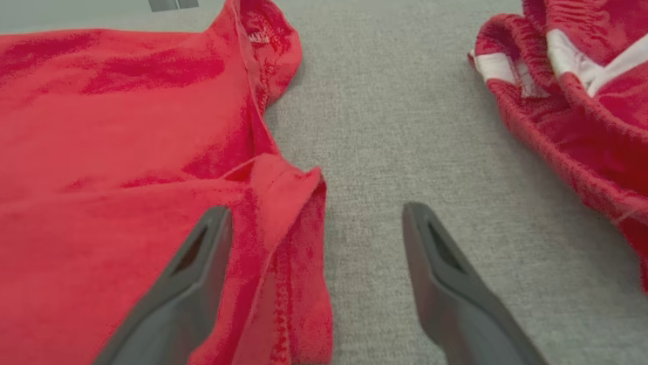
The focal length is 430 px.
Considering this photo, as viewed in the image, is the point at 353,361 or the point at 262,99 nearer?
the point at 353,361

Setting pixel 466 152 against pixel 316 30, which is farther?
pixel 316 30

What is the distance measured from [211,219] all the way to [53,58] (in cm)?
20.4

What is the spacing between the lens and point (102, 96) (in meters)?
0.219

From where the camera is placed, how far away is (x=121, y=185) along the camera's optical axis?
0.162 metres

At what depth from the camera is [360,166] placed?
7.19 inches

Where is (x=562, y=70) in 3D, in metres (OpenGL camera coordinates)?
(0.085, 0.040, -0.159)

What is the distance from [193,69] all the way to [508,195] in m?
0.166

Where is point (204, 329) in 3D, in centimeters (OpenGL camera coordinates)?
(-2.4, -3.0, -8.6)

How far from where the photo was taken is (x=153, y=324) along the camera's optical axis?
0.073 meters

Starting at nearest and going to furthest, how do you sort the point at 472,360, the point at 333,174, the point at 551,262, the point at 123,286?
the point at 472,360 < the point at 123,286 < the point at 551,262 < the point at 333,174

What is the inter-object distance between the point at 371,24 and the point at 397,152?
0.450 ft

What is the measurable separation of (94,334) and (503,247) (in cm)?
13.3

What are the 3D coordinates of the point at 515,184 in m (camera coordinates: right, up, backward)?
(0.075, -0.001, -0.172)

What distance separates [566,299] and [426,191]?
5.9 centimetres

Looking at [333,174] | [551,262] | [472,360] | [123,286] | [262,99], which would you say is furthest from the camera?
[262,99]

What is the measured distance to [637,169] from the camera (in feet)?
0.445

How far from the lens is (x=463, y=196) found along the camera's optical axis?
0.169m

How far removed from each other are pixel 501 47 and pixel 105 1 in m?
0.621

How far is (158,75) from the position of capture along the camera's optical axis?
8.90 inches

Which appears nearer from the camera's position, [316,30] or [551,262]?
[551,262]

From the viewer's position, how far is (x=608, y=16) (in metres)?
0.174

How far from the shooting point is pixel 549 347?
0.128m
